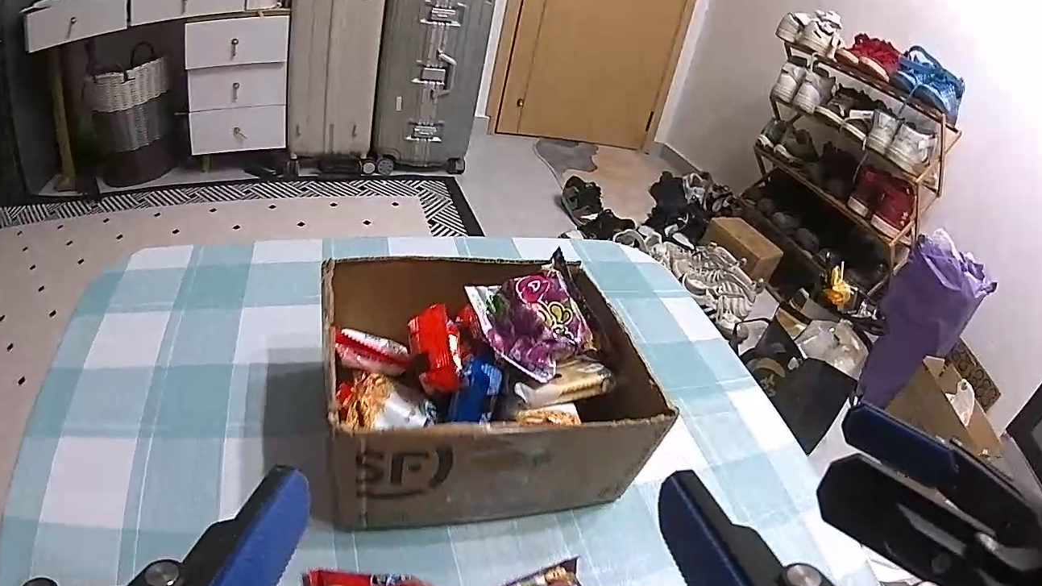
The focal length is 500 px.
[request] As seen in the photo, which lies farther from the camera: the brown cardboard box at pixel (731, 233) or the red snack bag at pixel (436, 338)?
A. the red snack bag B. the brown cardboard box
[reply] B
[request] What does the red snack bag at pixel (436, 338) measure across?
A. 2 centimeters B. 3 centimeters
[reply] B
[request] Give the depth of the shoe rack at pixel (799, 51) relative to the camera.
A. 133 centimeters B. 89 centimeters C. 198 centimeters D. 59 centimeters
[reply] A
